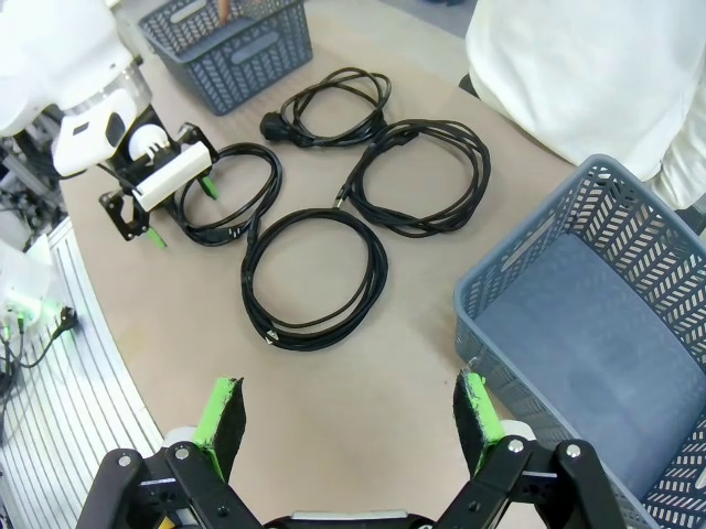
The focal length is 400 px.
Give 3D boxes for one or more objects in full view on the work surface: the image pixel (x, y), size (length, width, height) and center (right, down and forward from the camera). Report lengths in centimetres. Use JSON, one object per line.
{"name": "coiled black cable", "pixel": [458, 135], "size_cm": [17.1, 15.6, 2.7], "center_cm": [8.4, -11.1, 47.0]}
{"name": "coiled black cable", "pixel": [286, 125], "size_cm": [17.2, 16.4, 3.4], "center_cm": [-3.0, -23.5, 54.3]}

